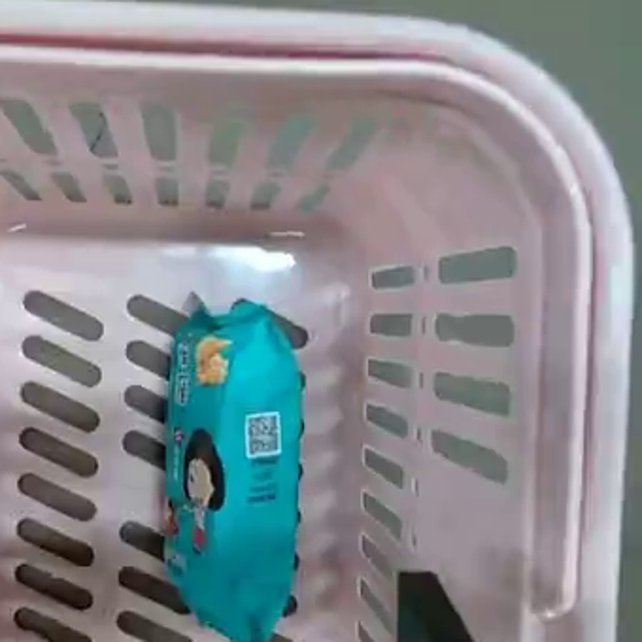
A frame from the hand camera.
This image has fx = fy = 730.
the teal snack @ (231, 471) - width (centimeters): 4.9
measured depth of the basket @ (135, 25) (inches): 5.6
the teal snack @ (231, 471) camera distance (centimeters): 24.6
